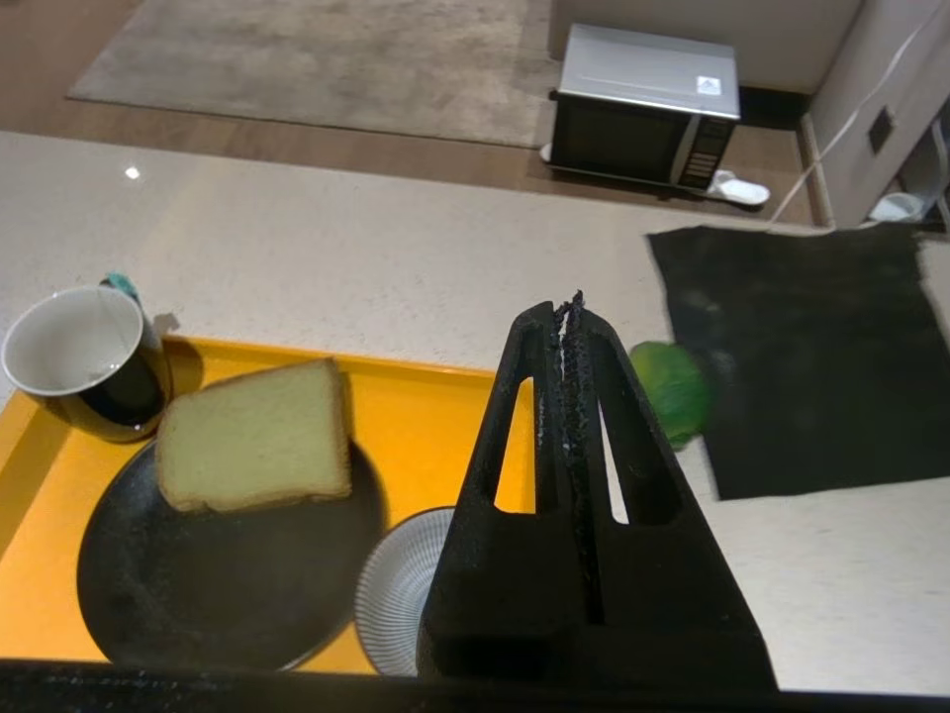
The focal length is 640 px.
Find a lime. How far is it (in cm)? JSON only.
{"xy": [679, 391], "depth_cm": 47.7}
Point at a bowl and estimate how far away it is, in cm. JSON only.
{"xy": [400, 585], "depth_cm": 41.5}
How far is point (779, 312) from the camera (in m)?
0.594
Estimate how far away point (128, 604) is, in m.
0.419
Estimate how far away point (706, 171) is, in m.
1.805
